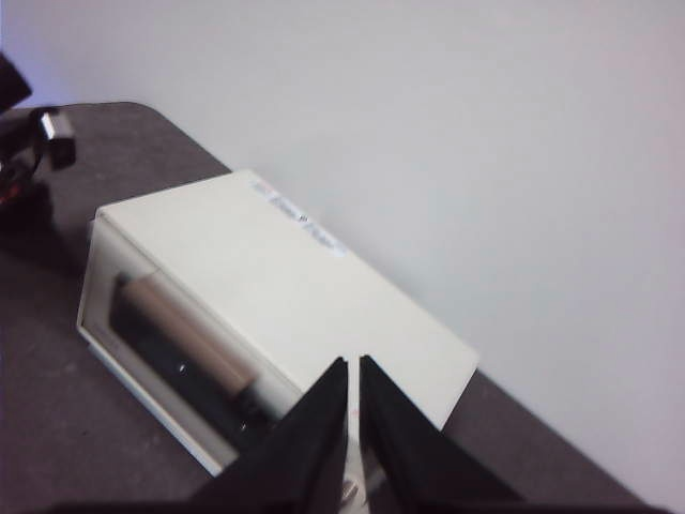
Of the two, the spot at pixel (230, 63) and the oven at (267, 311), the one nearest the camera is the oven at (267, 311).
The spot at pixel (152, 33) has a depth from the camera of 92.4 centimeters.
From where the picture was taken, the spot at pixel (30, 259) is about 60.7 centimeters away.
Measured from the camera, the spot at pixel (204, 214) is 49.8 centimeters away.
The spot at pixel (173, 288) appears at a camera distance of 42.0 centimeters.
Of the spot at pixel (232, 458) and the spot at pixel (549, 413), the more distant from the viewpoint is the spot at pixel (549, 413).
